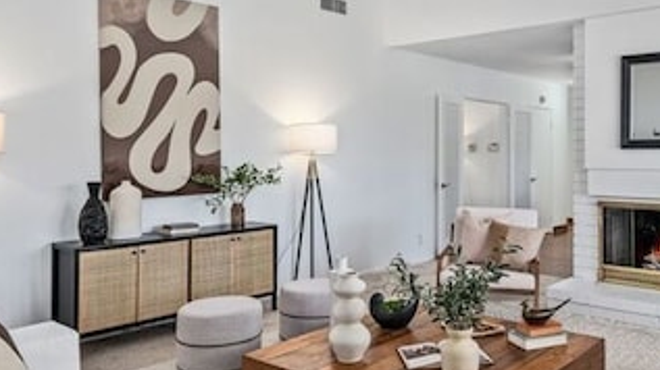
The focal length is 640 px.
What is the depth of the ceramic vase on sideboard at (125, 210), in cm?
420.7
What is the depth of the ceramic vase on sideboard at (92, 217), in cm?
402.0
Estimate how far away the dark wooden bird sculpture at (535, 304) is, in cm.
296.4
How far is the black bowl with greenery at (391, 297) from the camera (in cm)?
310.9
